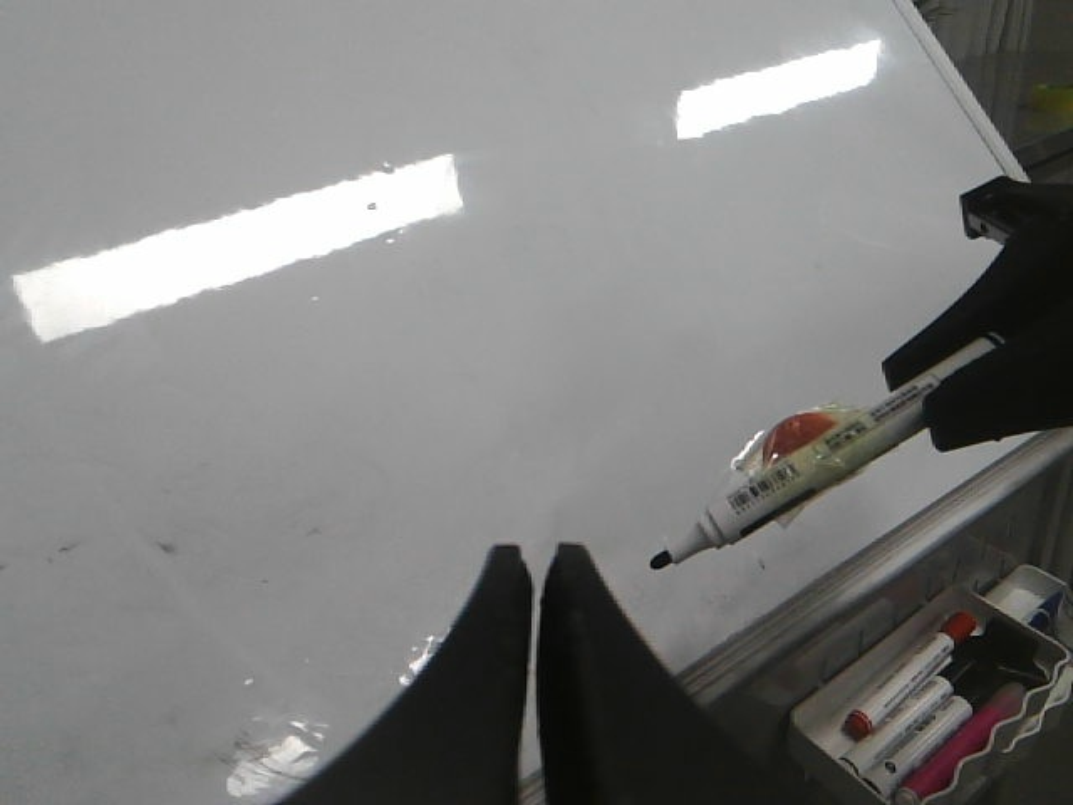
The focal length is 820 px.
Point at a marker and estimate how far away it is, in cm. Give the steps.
Position in the image: (822, 462)
Edges: (808, 423), (840, 482)
Apparent span = √((840 - 808)² + (482 - 423)²) = 67 px
Actual span ≈ 2.2 cm
Distance from the camera = focal length · actual span / apparent span = 820 · 2.2 / 67 = 26.9 cm
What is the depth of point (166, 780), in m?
0.273
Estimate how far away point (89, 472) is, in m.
0.293
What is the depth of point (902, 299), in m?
0.502
